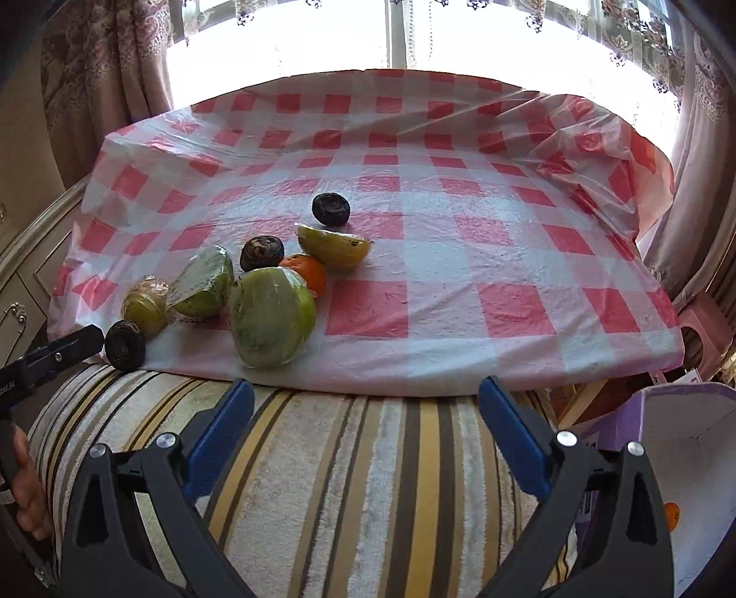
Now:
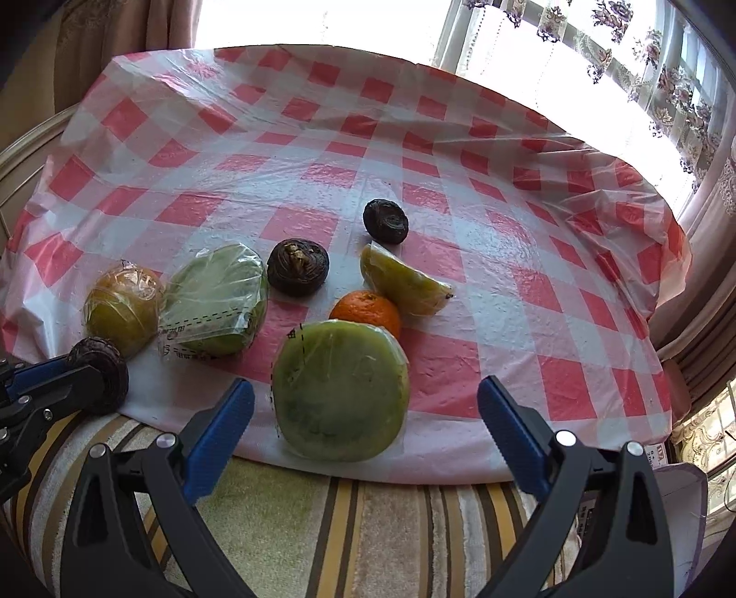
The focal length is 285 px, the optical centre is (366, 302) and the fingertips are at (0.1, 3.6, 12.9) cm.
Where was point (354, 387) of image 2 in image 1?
[270, 308]
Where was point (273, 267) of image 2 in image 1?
[243, 258]
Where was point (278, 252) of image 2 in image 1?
[245, 247]
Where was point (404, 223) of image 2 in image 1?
[345, 206]
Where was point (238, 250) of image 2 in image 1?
[213, 249]
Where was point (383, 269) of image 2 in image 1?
[304, 237]
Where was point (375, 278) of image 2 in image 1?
[303, 246]
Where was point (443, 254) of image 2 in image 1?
[385, 222]
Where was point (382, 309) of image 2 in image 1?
[302, 262]
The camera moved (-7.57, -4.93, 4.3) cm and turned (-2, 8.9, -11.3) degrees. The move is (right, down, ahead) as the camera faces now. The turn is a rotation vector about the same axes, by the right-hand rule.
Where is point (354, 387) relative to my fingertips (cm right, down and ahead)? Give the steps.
In image 1: (270, 308)
Lens distortion: small
With the camera's turn undone = (270, 308) rotated by (2, -8.9, 11.3) degrees = (219, 273)
Parallax in x = 219 − 354 = -135 px
Pixels from centre = 219 − 366 = -147 px
Depth = (focal length × move right − pixels from centre × move ahead) / parallax = (285 × (-7.57) − (-147) × 4.3) / (-135) = (-2157.45 − (-632.1)) / (-135) = -1525.35 / (-135) = 11.3 cm
Right of the camera = (x − centre x) × depth / focal length = (354 − 366) × 11.3 / 285 = -0.5 cm
Down from the camera = (y − centre y) × depth / focal length = (387 − 302) × 11.3 / 285 = 3.4 cm
From the fingertips = (right, down, depth) − fingertips = (-0.5, 3.4, 11.3) − (0.1, 3.6, 12.9) = (-0.6, -0.2, -1.6) cm
Is that point where the fingertips would close? yes
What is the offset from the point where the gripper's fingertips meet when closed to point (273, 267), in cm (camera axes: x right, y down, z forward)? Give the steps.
In image 1: (243, 258)
Lens distortion: too large to triangulate
Estimated depth ≈ 17.0 cm
Right of the camera ≈ -5.8 cm
Down from the camera ≈ -2.2 cm
From the fingertips = (right, down, depth) − fingertips = (-5.8, -2.2, 17.0) − (0.1, 3.6, 12.9) = (-5.9, -5.8, 4.1) cm
Is that point where the fingertips would close? no
